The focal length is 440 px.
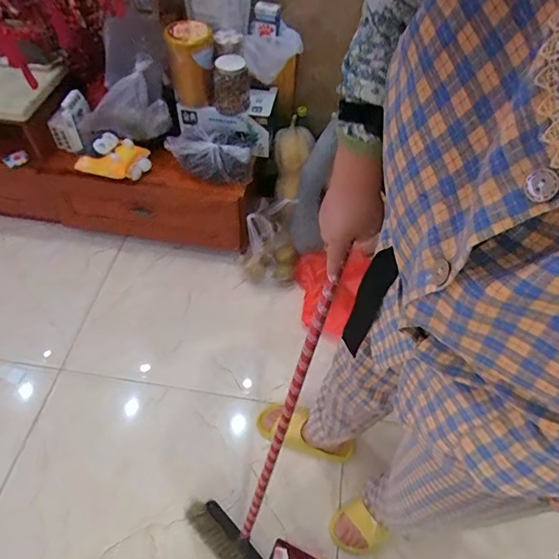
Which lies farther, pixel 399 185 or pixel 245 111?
pixel 245 111

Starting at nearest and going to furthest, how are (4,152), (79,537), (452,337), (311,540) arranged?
(452,337) → (79,537) → (311,540) → (4,152)

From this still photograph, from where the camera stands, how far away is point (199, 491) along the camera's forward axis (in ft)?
3.435

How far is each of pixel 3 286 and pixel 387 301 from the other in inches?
51.07

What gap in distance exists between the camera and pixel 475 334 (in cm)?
25.5

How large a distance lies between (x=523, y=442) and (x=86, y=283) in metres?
1.328

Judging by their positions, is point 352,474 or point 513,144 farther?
point 352,474

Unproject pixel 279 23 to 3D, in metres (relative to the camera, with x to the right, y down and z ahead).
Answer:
(-0.001, -0.727, 1.240)

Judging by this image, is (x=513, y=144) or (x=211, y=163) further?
(x=211, y=163)

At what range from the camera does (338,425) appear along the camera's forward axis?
890 mm

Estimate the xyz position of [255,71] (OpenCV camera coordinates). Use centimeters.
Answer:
(-6.7, -59.1, 123.7)

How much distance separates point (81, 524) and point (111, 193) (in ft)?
2.798

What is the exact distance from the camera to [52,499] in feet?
3.323

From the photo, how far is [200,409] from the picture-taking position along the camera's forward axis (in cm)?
117.5

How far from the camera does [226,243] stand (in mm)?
1450

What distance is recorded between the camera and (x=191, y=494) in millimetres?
1044

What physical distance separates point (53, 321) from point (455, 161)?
1.334 m

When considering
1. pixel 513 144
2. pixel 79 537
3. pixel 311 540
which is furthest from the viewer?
pixel 311 540

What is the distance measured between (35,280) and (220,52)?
0.877 m

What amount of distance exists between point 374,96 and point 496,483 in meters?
0.360

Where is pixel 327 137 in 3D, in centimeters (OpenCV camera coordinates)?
(14.7, -43.8, 134.8)

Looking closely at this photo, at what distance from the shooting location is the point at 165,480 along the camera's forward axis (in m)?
1.057

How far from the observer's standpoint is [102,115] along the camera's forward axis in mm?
1183
